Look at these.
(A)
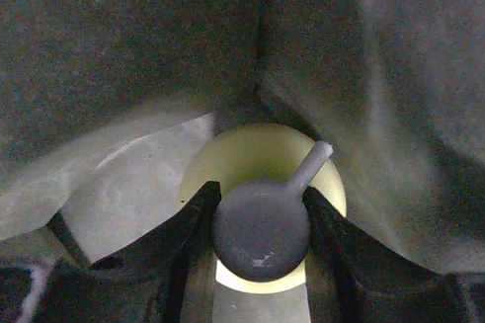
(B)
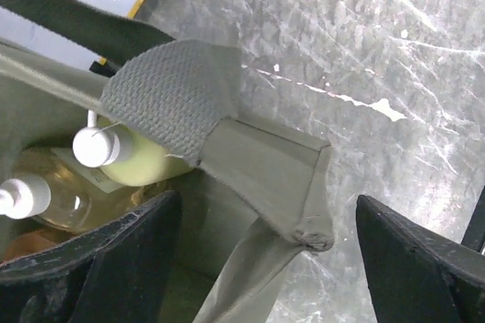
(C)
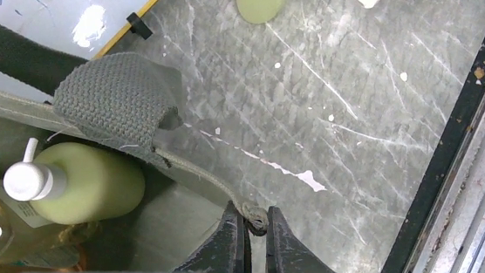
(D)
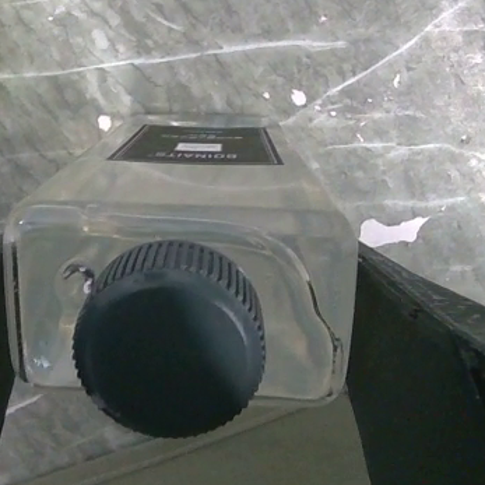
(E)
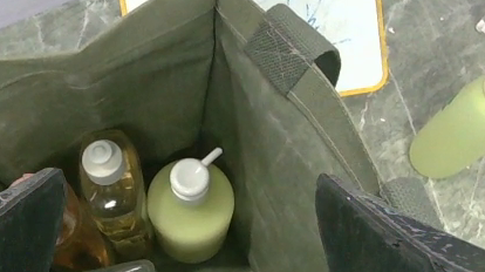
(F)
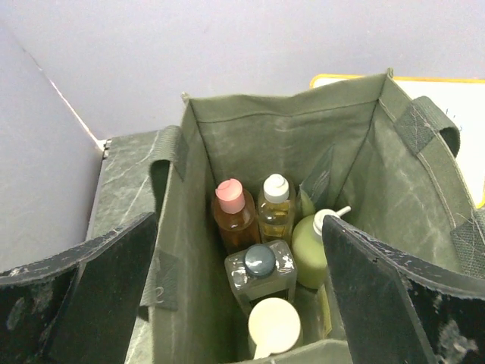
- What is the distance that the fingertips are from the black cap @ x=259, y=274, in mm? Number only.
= 173
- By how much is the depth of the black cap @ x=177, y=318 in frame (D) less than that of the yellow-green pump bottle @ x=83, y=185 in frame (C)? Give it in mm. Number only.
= 207
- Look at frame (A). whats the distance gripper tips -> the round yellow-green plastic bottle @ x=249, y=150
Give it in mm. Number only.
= 19
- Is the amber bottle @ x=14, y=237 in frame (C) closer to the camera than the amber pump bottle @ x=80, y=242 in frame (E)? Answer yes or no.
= Yes
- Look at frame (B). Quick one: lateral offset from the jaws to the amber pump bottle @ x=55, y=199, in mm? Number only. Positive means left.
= 171
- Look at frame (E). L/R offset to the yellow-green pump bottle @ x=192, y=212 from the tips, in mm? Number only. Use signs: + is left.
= 3
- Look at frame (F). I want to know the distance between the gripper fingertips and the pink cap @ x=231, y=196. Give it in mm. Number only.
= 188
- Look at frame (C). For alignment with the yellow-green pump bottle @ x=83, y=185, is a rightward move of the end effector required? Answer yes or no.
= No
